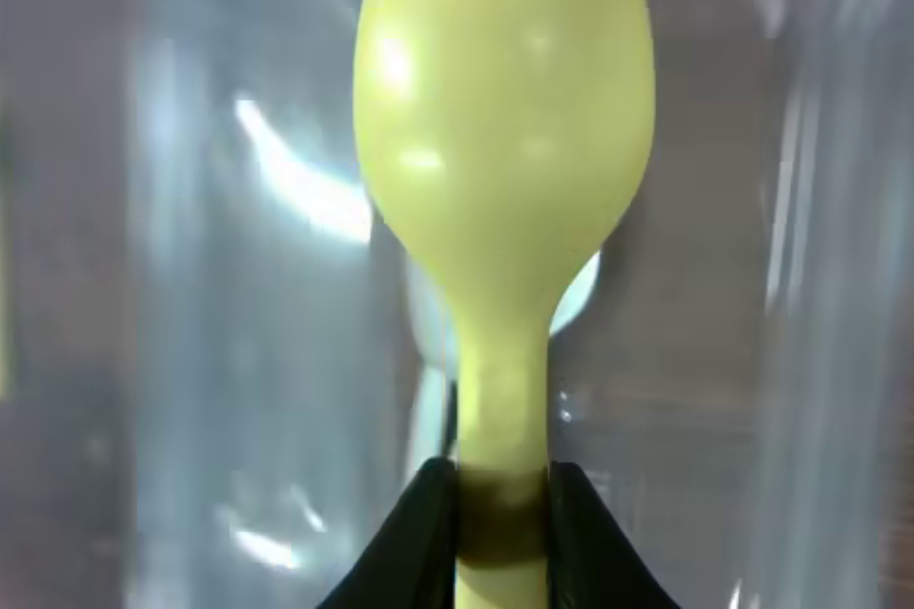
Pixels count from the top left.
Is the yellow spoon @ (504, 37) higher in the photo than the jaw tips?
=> Yes
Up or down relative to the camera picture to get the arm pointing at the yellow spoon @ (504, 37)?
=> Up
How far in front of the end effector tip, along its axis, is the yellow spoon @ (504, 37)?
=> 0.3 in
